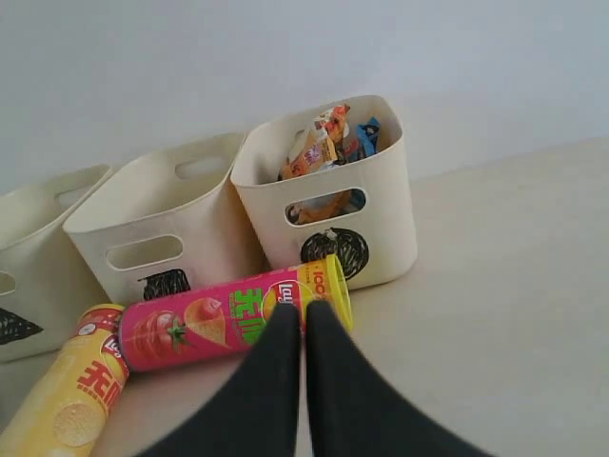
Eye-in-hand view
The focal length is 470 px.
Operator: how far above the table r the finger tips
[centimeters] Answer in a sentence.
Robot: I'd estimate 21.8 centimeters.
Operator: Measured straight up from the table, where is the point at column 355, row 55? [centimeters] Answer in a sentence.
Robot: Its height is 19.0 centimeters.
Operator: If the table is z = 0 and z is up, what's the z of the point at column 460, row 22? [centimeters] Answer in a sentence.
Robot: Its height is 19.4 centimeters.
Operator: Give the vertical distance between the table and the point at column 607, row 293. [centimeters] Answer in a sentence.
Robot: Its height is 0.0 centimeters.
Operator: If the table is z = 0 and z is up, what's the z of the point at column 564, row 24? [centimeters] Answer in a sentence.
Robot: It's 15.8 centimeters up.
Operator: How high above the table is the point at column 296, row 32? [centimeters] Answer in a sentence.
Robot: It's 23.8 centimeters up.
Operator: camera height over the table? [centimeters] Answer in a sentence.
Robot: The camera is at 29.7 centimeters.
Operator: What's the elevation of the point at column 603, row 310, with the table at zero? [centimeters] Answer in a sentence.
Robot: It's 0.0 centimeters up.
